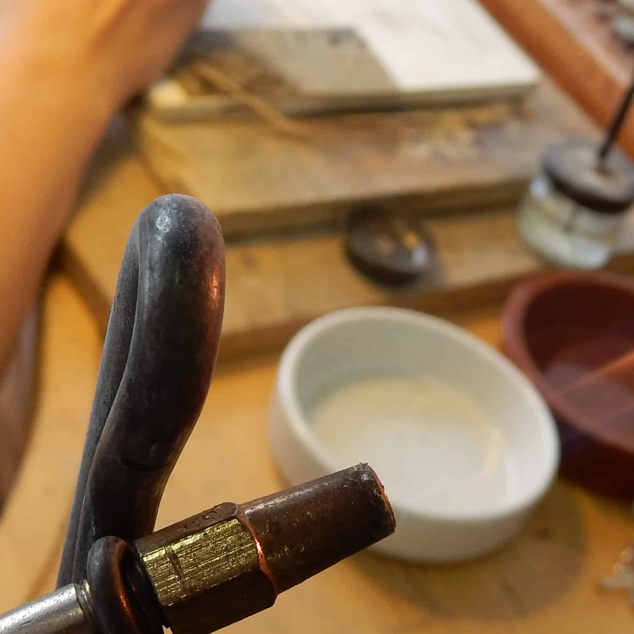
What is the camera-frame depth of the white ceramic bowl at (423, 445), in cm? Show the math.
Edges: (268, 434), (557, 434)
Real size parallel to the image plane ≈ 15.9 cm
Size in pixels = 557 - 268 = 289 px
Focal length ≈ 940 px
Distance from the camera = focal length · real size / size in pixels = 940 · 15.9 / 289 = 51.7 cm
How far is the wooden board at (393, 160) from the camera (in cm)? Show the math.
Edges: (143, 160), (591, 126)
Real size parallel to the image plane ≈ 28.6 cm
Size in pixels = √((591 - 143)² + (160 - 126)²) = 449 px
Distance from the camera = focal length · real size / size in pixels = 940 · 28.6 / 449 = 59.9 cm
